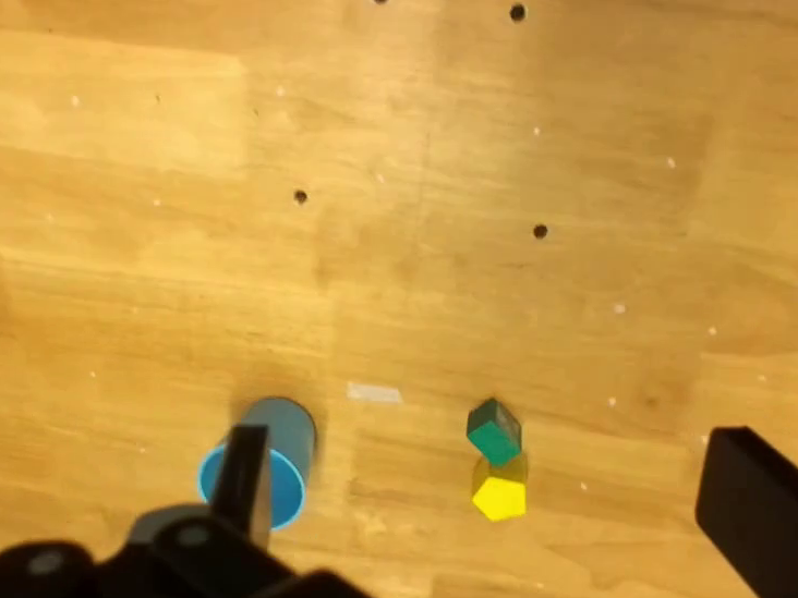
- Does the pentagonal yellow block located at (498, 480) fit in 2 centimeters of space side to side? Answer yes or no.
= No
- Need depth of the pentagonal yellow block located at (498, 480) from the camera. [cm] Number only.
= 56.5
